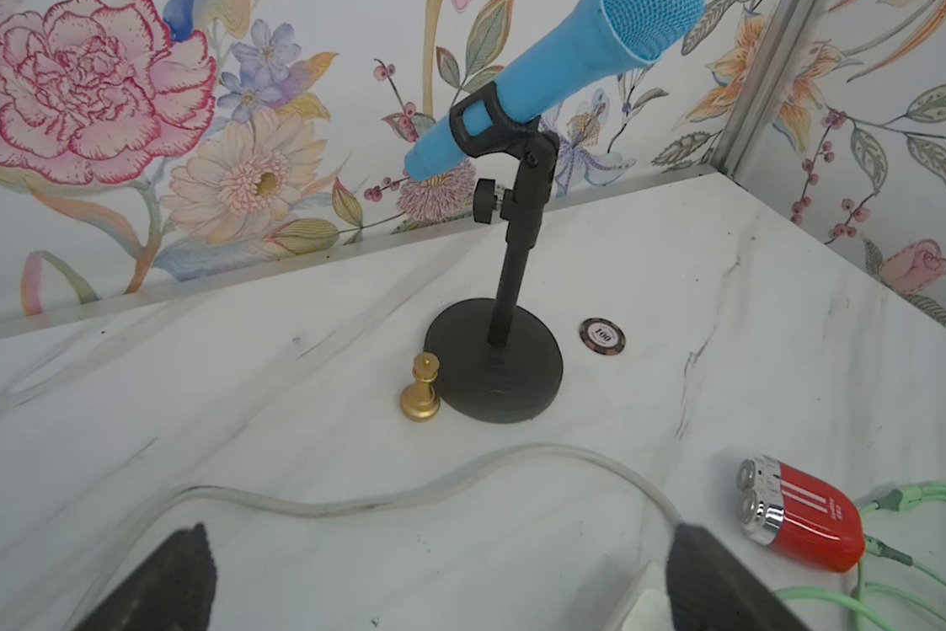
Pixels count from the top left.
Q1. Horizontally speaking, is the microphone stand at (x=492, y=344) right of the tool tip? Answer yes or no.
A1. yes

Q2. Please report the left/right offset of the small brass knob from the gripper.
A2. 1.6 cm to the left

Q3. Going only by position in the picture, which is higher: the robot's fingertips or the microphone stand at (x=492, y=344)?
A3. the microphone stand at (x=492, y=344)

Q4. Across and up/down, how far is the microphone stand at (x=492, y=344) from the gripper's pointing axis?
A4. 3.8 cm to the right / 17.7 cm down

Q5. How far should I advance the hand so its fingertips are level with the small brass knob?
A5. 24.9 cm

